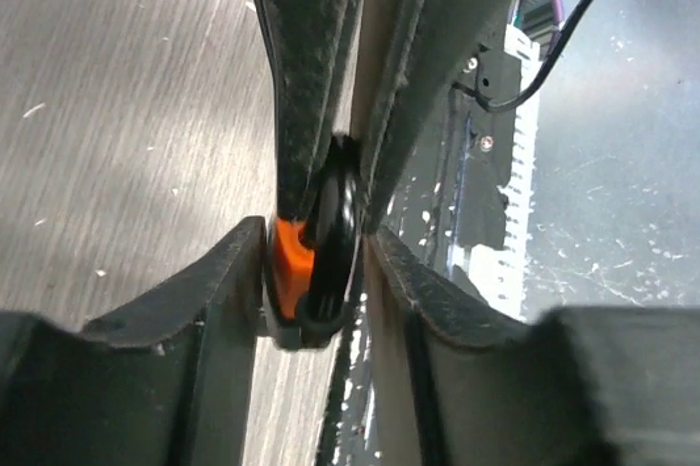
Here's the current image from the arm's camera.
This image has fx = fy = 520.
1. tool tip to the orange-and-black lock, distance please
Give it in meters. Tell me briefly.
approx 0.058 meters
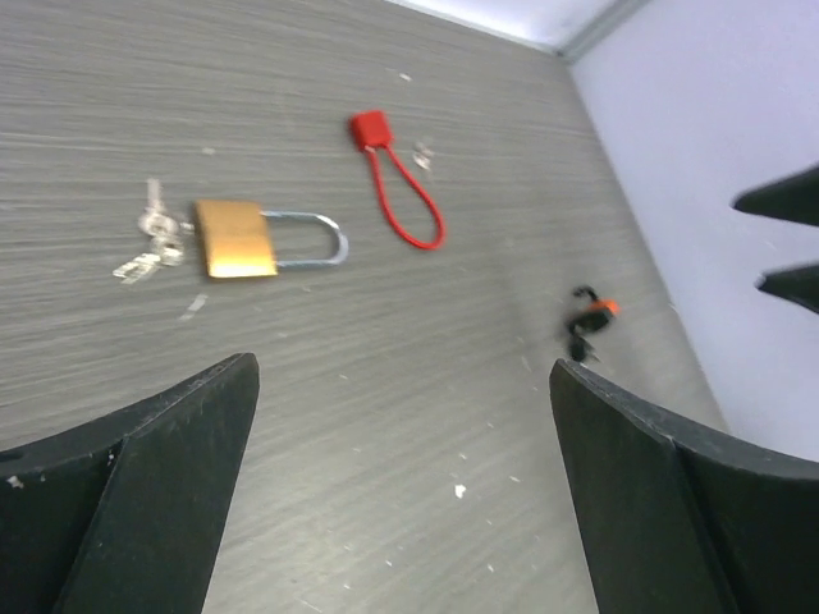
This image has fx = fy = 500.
2. tool tip to the padlock at (234, 230), distance please
Give it in meters. Tell me briefly.
approx 0.232 meters
